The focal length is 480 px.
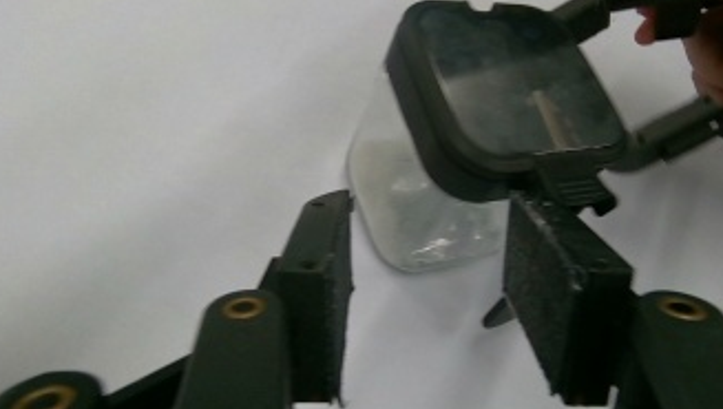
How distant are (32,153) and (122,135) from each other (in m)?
0.034

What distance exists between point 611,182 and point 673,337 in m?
0.243

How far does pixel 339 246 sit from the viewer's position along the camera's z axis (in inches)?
3.56

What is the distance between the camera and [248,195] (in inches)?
8.46

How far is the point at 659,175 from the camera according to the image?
0.289 metres

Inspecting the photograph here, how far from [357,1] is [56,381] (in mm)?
280

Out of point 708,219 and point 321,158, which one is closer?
point 321,158

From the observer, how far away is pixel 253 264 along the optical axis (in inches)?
7.86

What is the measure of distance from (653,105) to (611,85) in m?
0.033

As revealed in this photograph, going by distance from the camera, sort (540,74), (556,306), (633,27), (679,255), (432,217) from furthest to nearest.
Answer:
(633,27)
(679,255)
(432,217)
(540,74)
(556,306)

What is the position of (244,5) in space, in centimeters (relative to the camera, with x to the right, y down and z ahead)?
(-6.4, -11.0, 27.2)

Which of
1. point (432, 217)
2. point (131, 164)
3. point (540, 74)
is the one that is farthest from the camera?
point (432, 217)

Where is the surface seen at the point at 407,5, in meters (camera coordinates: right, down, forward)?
(0.030, -0.126, 0.308)

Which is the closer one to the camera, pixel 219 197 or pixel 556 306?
pixel 556 306

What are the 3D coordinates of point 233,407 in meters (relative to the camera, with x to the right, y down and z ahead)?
(-0.015, 0.023, 0.054)

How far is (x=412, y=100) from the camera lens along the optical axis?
0.163 m

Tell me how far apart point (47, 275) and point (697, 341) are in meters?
0.199

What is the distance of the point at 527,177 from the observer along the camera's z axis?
0.142 metres

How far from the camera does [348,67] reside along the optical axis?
268mm

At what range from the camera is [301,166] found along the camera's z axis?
0.229 metres

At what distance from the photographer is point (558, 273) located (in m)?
0.077

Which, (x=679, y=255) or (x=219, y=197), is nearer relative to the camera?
(x=219, y=197)

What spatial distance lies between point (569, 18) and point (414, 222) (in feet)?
0.384
